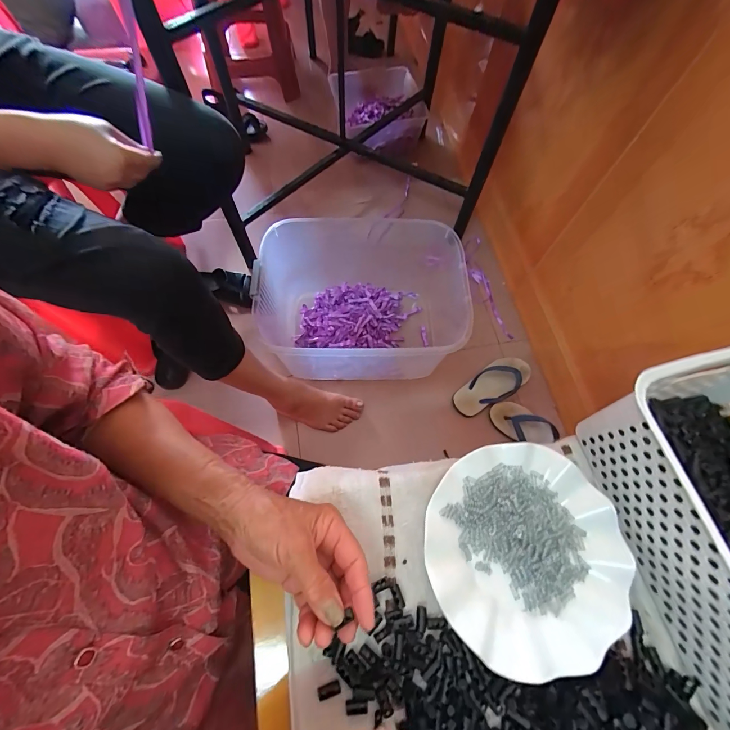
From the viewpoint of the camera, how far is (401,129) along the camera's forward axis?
44.62 inches

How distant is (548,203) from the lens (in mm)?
888

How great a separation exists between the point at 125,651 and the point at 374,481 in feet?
0.743

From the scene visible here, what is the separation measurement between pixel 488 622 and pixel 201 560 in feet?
0.879

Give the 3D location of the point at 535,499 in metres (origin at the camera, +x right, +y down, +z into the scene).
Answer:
(0.170, 0.134, 0.334)

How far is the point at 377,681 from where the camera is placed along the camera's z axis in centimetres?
28.1

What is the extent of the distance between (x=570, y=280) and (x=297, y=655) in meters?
0.873

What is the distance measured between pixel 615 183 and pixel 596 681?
2.450ft

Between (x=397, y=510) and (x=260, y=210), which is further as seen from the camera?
(x=260, y=210)

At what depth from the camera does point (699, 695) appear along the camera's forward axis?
0.922 feet

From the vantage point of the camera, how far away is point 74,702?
0.218m

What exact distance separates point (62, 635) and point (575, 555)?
415 millimetres

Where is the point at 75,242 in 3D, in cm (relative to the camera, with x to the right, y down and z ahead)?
(-37.3, -15.8, 43.3)

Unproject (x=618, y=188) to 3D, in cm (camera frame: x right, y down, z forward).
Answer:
(47.2, -32.9, 62.4)

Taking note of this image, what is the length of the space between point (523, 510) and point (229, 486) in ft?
0.913

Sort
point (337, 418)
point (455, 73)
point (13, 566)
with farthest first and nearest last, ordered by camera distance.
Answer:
point (455, 73)
point (337, 418)
point (13, 566)

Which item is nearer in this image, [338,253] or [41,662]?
[41,662]

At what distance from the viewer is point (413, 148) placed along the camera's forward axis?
1.316 metres

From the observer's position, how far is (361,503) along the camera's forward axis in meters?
0.339

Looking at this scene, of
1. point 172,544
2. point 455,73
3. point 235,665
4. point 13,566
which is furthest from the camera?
point 455,73

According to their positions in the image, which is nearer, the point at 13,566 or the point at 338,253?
the point at 13,566

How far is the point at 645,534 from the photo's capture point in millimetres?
300

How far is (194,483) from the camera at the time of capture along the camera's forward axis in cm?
29.3
